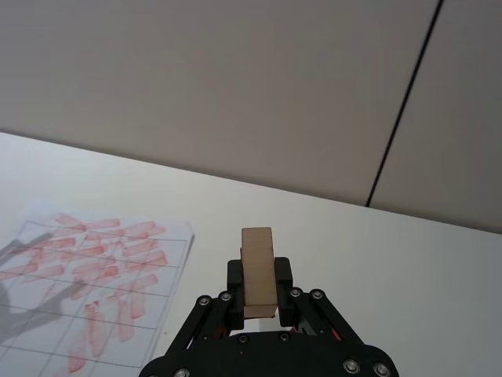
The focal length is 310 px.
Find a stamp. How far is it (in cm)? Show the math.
Pixel: (256, 256)
Edge pixels: (255, 227), (261, 317)
Size in pixels = √((261 - 255)² + (317 - 227)²) = 90 px
Real size ≈ 4.8 cm
Distance = focal length × real size / size in pixels = 310 × 4.8 / 90 = 16.5 cm
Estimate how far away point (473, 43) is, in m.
0.296
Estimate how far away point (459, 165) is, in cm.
36.7
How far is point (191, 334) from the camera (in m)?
0.125
